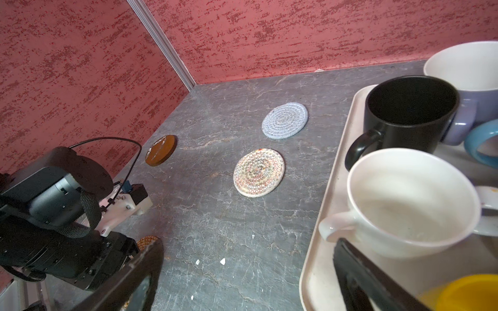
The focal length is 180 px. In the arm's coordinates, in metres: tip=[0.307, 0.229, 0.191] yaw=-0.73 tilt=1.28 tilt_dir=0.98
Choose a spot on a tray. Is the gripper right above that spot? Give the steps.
Tray: at (422, 273)
Going straight down, the gripper lands at: (303, 295)
Error right in the image: about 0.123 m
Error up in the image: about 0.011 m
Image right, in the arm's axes = (cos(yaw), sin(yaw)) = (cos(-0.73), sin(-0.73)) = (0.745, -0.667)
Image up, in the arm's axes = (-sin(yaw), cos(yaw)) = (0.667, 0.745)
Move = error right * image right + error up * image up = 0.123 * (0.745, -0.667) + 0.011 * (0.667, 0.745) = (0.099, -0.074) m
Target = tip + move = (0.307, 0.229) + (0.099, -0.074) = (0.406, 0.155) m
Length of the move = sqrt(0.099^2 + (-0.074)^2) = 0.124 m
Lined up (within 0.02 m)? 0.124 >= 0.02, so no
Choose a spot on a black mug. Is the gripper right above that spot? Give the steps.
Black mug: at (412, 104)
Going straight down, the gripper lands at: (303, 295)
Error right in the image: about 0.191 m
Error up in the image: about 0.167 m
Image right, in the arm's axes = (cos(yaw), sin(yaw)) = (cos(-0.73), sin(-0.73)) = (0.745, -0.667)
Image up, in the arm's axes = (-sin(yaw), cos(yaw)) = (0.667, 0.745)
Move = error right * image right + error up * image up = 0.191 * (0.745, -0.667) + 0.167 * (0.667, 0.745) = (0.254, -0.003) m
Target = tip + move = (0.307, 0.229) + (0.254, -0.003) = (0.561, 0.226) m
Length of the move = sqrt(0.254^2 + (-0.003)^2) = 0.254 m
Lined up (within 0.02 m)? 0.254 >= 0.02, so no
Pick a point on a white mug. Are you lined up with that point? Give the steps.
White mug: at (414, 201)
Going straight down, the gripper lands at: (303, 295)
Error right in the image: about 0.140 m
Error up in the image: about 0.064 m
Image right, in the arm's axes = (cos(yaw), sin(yaw)) = (cos(-0.73), sin(-0.73)) = (0.745, -0.667)
Image up, in the arm's axes = (-sin(yaw), cos(yaw)) = (0.667, 0.745)
Move = error right * image right + error up * image up = 0.140 * (0.745, -0.667) + 0.064 * (0.667, 0.745) = (0.147, -0.046) m
Target = tip + move = (0.307, 0.229) + (0.147, -0.046) = (0.454, 0.183) m
Length of the move = sqrt(0.147^2 + (-0.046)^2) = 0.154 m
Lined up (within 0.02 m)? 0.154 >= 0.02, so no
